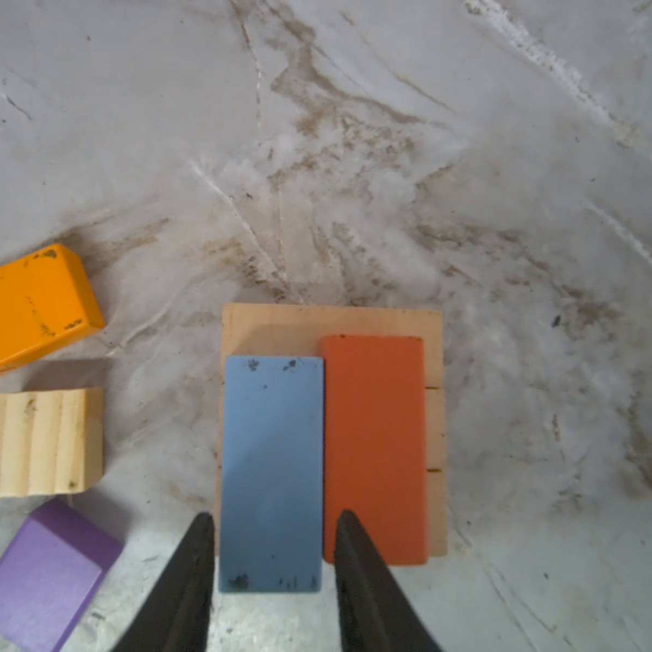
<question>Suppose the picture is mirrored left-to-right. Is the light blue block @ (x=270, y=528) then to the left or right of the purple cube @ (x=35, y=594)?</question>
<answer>Left</answer>
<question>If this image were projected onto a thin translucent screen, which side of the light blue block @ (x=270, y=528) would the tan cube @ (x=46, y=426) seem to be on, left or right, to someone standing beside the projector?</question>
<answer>Left</answer>
